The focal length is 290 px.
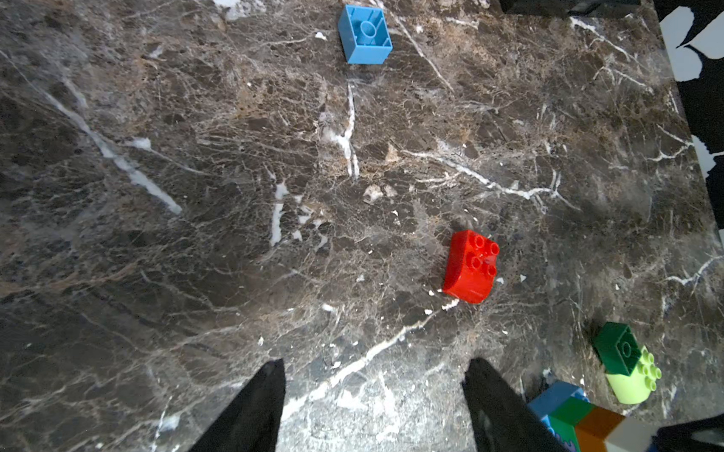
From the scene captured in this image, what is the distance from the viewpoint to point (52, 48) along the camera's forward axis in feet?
0.50

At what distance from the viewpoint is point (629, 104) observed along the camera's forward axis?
1.291 ft

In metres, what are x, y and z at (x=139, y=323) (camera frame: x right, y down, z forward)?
(-0.114, 0.046, 0.154)

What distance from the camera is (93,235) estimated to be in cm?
15.1

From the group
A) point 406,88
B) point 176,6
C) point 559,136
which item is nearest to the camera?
point 176,6

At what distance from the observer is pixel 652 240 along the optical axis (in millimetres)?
359

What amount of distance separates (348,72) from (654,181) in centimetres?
45.8

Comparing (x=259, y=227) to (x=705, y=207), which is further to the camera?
(x=705, y=207)

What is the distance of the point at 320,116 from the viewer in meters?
0.21

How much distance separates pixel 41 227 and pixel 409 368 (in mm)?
220

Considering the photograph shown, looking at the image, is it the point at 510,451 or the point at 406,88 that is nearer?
the point at 510,451

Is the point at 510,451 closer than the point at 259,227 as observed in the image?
Yes

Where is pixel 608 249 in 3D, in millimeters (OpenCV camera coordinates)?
(283, 25, 320)

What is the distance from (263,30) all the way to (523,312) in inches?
11.90

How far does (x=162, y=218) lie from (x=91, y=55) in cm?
9.5

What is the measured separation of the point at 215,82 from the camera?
0.18m

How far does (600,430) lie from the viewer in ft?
0.65

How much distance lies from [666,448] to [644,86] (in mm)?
491

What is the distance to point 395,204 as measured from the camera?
22.2 cm

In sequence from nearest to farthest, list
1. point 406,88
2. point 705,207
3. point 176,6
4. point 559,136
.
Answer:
point 176,6, point 406,88, point 559,136, point 705,207

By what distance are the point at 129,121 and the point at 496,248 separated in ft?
0.84

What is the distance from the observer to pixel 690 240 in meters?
0.40

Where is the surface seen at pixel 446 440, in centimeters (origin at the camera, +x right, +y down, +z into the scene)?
(6.1, 14.3, 21.1)
